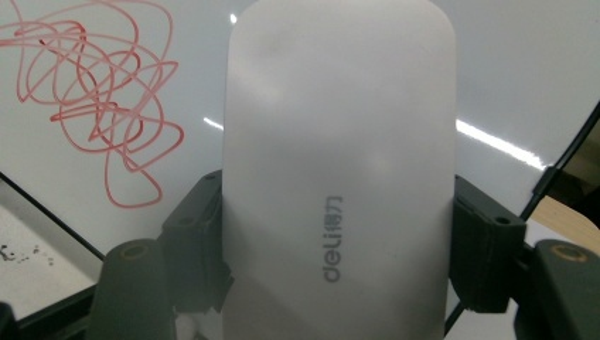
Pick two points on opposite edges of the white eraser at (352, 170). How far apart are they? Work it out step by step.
Real size ≈ 5.9 cm
Edge pixels: (222, 170), (453, 170)
Apparent size = 453 - 222 = 231 px
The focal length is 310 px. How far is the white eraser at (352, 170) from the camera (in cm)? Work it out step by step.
Distance from the camera = focal length * real size / apparent size = 310 * 5.9 / 231 = 7.9 cm
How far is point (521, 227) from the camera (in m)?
0.065
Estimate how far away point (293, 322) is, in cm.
8.0
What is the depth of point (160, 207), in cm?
15.4
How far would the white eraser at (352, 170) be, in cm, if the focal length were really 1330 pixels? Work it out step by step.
Distance from the camera = focal length * real size / apparent size = 1330 * 5.9 / 231 = 34.0 cm
